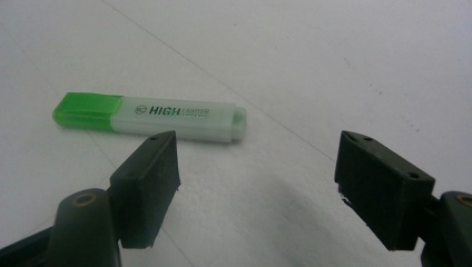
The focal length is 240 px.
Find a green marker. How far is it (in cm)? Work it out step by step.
Position in the image: (150, 118)
Endpoints: (54, 110), (245, 124)
Size in pixels = sqrt((245 - 54)^2 + (124 - 110)^2) = 192 px
True size ≈ 12.2 cm
Depth = focal length * true size / size in pixels = 240 * 12.2 / 192 = 15.2 cm
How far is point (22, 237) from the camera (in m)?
0.12
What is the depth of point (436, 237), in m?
0.06
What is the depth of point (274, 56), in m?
0.20
